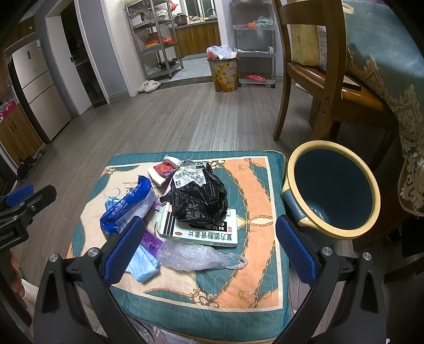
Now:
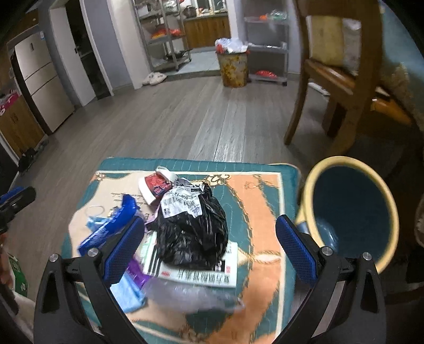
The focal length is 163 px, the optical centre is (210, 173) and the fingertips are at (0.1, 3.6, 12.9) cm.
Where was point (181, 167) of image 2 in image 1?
[184, 156]
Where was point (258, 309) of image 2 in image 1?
[259, 266]
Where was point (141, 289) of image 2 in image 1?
[155, 255]
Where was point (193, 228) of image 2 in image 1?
[200, 193]
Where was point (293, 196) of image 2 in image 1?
[279, 173]
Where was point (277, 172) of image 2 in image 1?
[265, 155]
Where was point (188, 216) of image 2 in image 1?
[195, 184]
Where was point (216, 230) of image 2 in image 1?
[218, 191]
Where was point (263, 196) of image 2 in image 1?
[254, 174]
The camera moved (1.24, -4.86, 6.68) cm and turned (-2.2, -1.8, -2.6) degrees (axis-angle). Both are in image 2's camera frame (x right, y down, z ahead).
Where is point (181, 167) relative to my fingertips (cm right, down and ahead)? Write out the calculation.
In image 1: (184, 156)
Lens distortion: small
Corrected for the turn = (184, 156) rotated by (2.2, 1.8, 2.6) degrees = (190, 149)
Disparity in y = 149 − 167 = -18 px
Pixels from centre = 149 − 173 = -24 px
Depth = (focal length × move down − pixels from centre × move ahead) / disparity = (163 × (-4.86) − (-24) × 6.68) / (-18) = (-792.18 − (-160.32)) / (-18) = -631.86 / (-18) = 35.1 cm
Right of the camera ≈ -6.4 cm
Down from the camera ≈ -1.3 cm
Offset = (right, down, depth) − fingertips = (-6.4, -1.3, 35.1) − (0.1, 3.6, 12.9) = (-6.5, -4.9, 22.2) cm
Would the fingertips close on that exact spot? no
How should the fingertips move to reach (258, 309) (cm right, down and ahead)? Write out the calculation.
In image 1: (259, 266)
Lens distortion: too large to triangulate
Depth by eye ≈ 16.7 cm
Right of the camera ≈ 7.0 cm
Down from the camera ≈ 19.8 cm
Offset = (right, down, depth) − fingertips = (7.0, 19.8, 16.7) − (0.1, 3.6, 12.9) = (6.9, 16.2, 3.8) cm
Would the fingertips close on that exact spot? no
